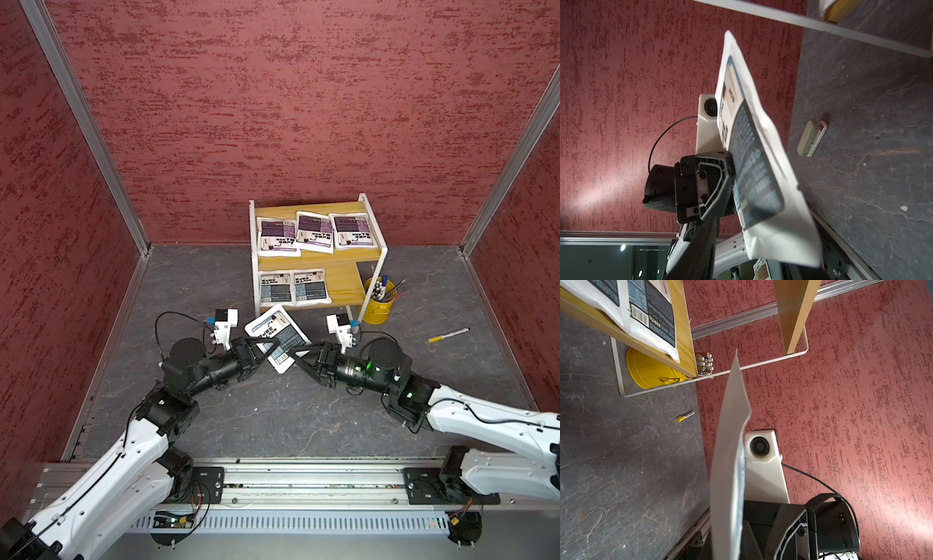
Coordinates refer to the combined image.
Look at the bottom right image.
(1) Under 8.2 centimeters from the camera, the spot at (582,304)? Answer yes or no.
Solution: No
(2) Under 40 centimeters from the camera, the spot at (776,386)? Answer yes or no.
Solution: No
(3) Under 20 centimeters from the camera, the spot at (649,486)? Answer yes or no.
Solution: No
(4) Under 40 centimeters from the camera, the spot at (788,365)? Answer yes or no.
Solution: No
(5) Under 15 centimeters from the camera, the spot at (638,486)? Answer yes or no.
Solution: No
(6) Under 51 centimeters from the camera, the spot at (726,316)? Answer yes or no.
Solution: No
